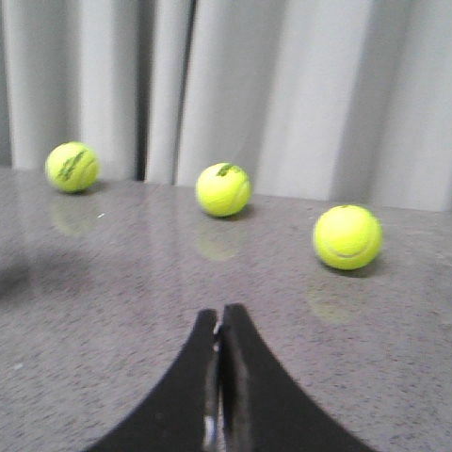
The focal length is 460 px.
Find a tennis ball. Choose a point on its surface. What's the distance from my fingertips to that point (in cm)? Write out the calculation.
Where the fingertips would meet: at (233, 342), depth ≈ 11.7 cm
Tennis ball: at (347, 237), depth ≈ 45.8 cm
Ahead = object depth - fingertip depth = 45.8 - 11.7 = 34.1 cm
Right of the fingertips ≈ 12.1 cm
Down from the fingertips ≈ -1.0 cm
Total distance = sqrt(ahead^2 + right^2 + down^2) = sqrt(34.1^2 + 12.1^2 + (-1.0)^2) = 36.2 cm
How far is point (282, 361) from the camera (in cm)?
34.7
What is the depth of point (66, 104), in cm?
72.3
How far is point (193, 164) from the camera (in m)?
0.688
